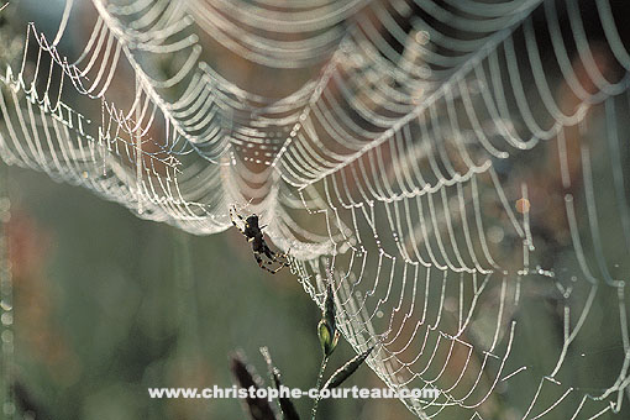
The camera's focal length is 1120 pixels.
What is the length of the spider at its widest or tallest, whichever is longer in meters? Use a full sentence.
From one end to the other, the spider is roughly 0.020 meters.
